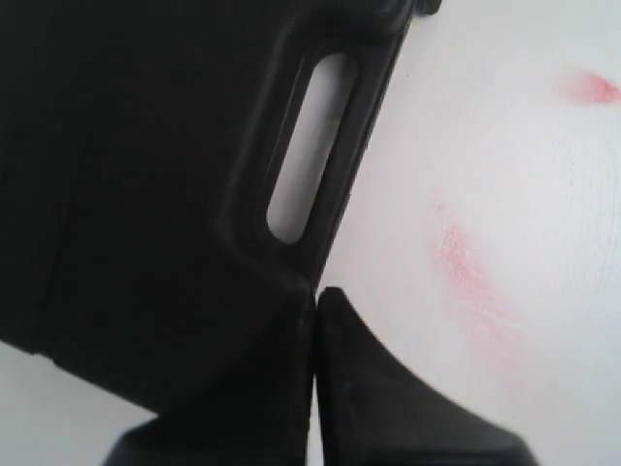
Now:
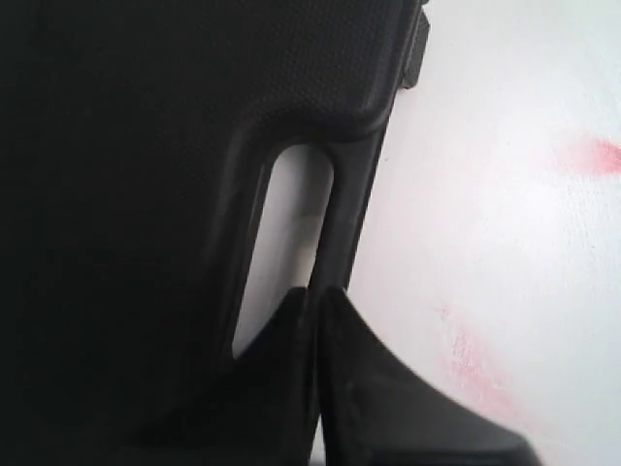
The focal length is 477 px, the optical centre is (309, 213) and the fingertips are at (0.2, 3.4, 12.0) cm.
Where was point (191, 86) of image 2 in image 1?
out of view
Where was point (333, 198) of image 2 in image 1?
[352, 98]
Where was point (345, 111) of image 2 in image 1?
[370, 12]
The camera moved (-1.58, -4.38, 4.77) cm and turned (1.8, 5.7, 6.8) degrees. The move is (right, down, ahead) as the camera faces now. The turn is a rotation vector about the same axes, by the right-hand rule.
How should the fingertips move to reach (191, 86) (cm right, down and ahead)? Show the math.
Match in image 1: out of view, so can't triangulate
Depth by eye ≈ 15.1 cm
Right of the camera = (x - centre x) · depth / focal length = (191 - 309) · 15.1 / 477 = -3.7 cm
Down from the camera = (y - centre y) · depth / focal length = (86 - 213) · 15.1 / 477 = -4.0 cm
From the fingertips = (right, down, depth) - fingertips = (-3.7, -4.0, 15.1) - (0.2, 3.4, 12.0) = (-3.9, -7.4, 3.1) cm
Would closing now pinch that exact spot? no
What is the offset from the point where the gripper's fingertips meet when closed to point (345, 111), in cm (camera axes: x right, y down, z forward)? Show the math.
Match in image 1: (370, 12)
Lens distortion: small
Without the rotation = (370, 12) rotated by (-1.8, -5.7, -6.8) degrees = (299, 28)
Parallax in y = 28 - 111 = -83 px
Pixels from centre = 28 - 213 = -185 px
Depth = (focal length · move down - pixels from centre · move ahead) / parallax = (477 · (-4.38) - (-185) · 4.77) / (-83) = (-2089.26 - (-882.45)) / (-83) = -1206.81 / (-83) = 14.5 cm
Right of the camera = (x - centre x) · depth / focal length = (345 - 309) · 14.5 / 477 = 1.1 cm
Down from the camera = (y - centre y) · depth / focal length = (111 - 213) · 14.5 / 477 = -3.1 cm
From the fingertips = (right, down, depth) - fingertips = (1.1, -3.1, 14.5) - (0.2, 3.4, 12.0) = (0.9, -6.5, 2.5) cm
Would closing now pinch that exact spot? no
